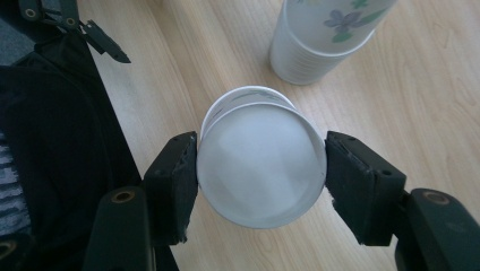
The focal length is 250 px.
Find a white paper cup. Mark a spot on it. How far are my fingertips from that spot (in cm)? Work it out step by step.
Where the fingertips would meet: pixel (259, 149), depth ≈ 11.2 cm
White paper cup: pixel (262, 157), depth ≈ 9.3 cm
Forward = object depth - fingertip depth = 9.3 - 11.2 = -1.9 cm
Right of the fingertips ≈ 0.0 cm
Down from the fingertips ≈ 0.2 cm
Straight-line distance = √(forward² + right² + down²) = √((-1.9)² + 0.0² + 0.2²) = 1.9 cm
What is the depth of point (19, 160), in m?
0.306
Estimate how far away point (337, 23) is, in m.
0.151
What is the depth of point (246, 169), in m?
0.094
